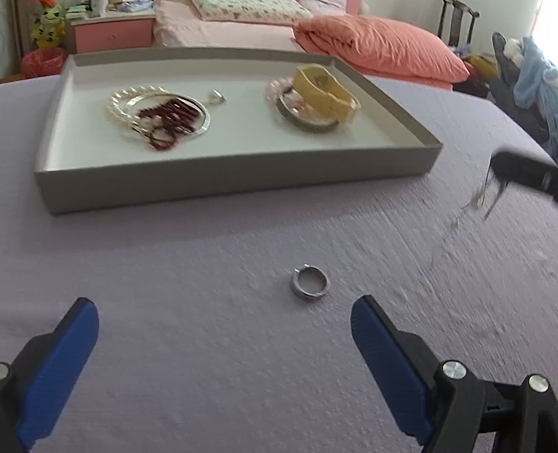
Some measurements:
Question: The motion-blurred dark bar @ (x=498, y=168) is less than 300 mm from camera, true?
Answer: yep

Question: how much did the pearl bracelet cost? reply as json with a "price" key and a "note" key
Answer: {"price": null, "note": "can't tell the price from a photo"}

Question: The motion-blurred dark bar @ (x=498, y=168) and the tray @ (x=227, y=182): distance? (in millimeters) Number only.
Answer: 170

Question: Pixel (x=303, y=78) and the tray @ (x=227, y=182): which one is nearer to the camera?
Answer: tray @ (x=227, y=182)

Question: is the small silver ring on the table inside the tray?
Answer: no, it's outside it

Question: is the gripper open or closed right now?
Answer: it's open, with a wide gap between the two fingers.

